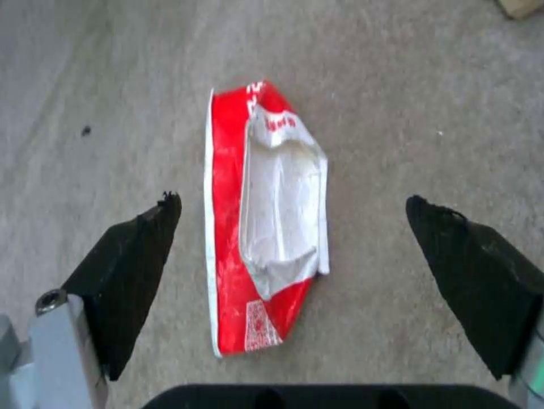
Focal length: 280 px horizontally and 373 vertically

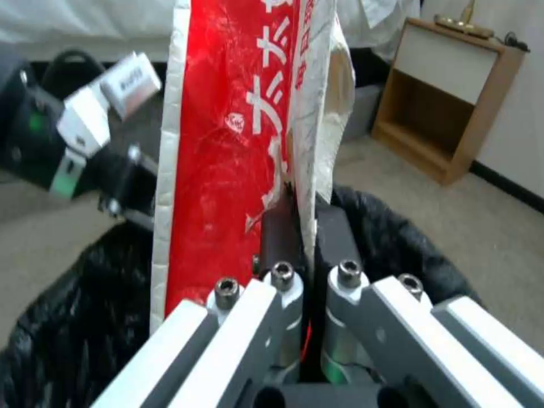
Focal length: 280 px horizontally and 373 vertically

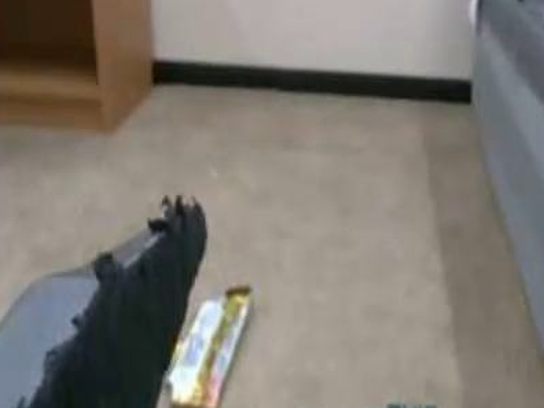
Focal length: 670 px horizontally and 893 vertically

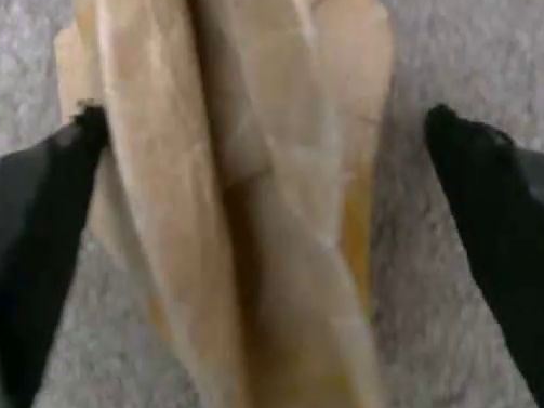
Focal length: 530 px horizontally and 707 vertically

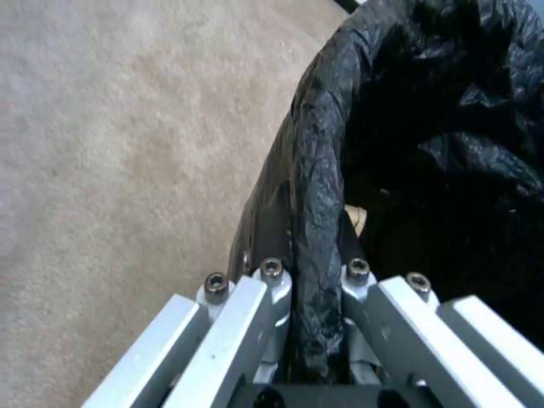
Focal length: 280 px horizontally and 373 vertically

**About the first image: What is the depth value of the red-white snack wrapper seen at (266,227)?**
18.2 centimetres

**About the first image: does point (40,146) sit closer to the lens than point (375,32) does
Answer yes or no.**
No

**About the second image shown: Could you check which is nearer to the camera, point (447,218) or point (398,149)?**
Point (447,218)

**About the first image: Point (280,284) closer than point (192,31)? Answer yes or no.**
Yes

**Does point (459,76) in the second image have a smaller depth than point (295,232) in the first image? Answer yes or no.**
No

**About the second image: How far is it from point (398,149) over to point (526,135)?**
51.5 centimetres

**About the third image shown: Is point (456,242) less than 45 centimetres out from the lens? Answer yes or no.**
No

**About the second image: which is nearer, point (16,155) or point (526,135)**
Point (16,155)

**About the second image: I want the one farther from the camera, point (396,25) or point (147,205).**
Point (396,25)

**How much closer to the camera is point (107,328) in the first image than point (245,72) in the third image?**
171.1 centimetres

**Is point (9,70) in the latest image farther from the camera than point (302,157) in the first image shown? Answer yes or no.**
Yes

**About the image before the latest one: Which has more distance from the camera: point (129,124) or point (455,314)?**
Point (455,314)

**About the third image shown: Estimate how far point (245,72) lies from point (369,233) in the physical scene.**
74.8 centimetres

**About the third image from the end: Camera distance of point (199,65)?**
180.0 centimetres

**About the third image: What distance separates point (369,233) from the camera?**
113.3 centimetres

